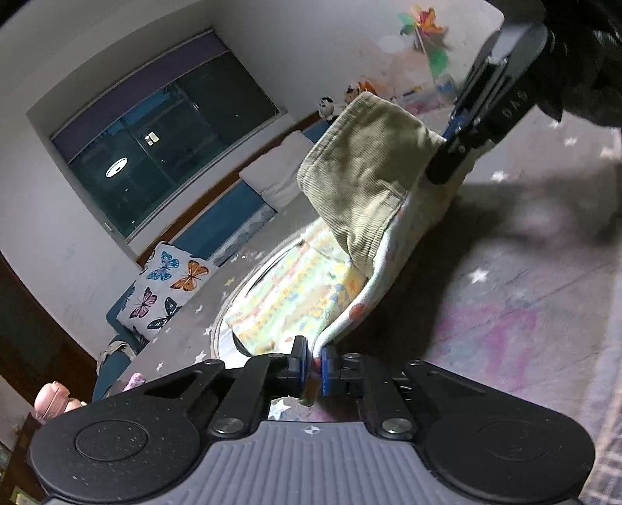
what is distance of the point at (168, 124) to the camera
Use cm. 232.5 cm.
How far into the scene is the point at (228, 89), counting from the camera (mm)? 2534 mm.
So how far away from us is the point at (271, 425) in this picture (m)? 0.059 m.
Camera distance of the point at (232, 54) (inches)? 96.6 in.
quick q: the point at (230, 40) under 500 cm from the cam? Yes.
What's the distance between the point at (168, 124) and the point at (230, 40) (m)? 1.181 m.
